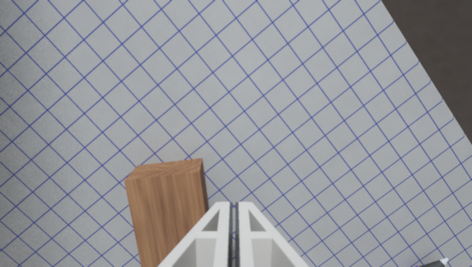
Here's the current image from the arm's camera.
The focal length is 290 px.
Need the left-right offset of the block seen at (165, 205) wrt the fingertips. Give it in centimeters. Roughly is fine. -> Left 3 cm.
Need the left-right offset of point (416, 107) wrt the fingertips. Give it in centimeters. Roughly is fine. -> Right 8 cm.
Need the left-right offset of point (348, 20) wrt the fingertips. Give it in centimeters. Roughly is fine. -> Right 5 cm.
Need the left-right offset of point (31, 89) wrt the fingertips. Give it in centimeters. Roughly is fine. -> Left 8 cm.
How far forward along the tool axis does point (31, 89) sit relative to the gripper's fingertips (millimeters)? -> Approximately 17 mm.
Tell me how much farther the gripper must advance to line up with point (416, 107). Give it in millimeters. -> Approximately 25 mm.
